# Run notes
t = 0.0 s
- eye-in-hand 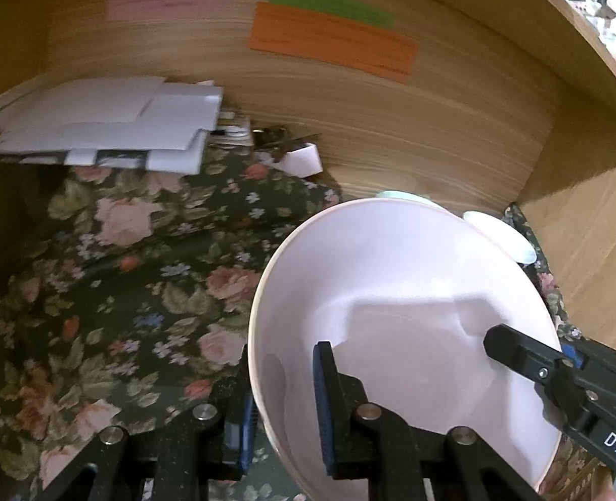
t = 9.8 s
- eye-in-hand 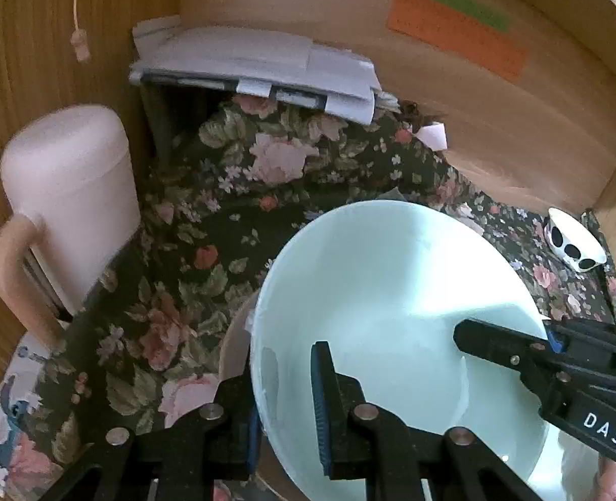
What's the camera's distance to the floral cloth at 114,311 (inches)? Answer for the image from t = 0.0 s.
8.6
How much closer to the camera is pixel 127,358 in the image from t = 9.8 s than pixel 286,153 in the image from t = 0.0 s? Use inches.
6.5
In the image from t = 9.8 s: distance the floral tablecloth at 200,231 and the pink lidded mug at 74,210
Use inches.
5.5
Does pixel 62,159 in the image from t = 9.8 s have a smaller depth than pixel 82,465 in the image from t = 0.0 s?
no
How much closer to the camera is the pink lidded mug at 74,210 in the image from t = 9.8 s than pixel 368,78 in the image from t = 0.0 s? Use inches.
8.8
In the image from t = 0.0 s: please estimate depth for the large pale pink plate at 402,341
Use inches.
6.0
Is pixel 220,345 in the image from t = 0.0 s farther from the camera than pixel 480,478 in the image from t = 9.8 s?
yes
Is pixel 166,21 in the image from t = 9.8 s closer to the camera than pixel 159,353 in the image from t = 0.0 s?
no
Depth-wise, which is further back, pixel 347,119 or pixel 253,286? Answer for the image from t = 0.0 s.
pixel 347,119
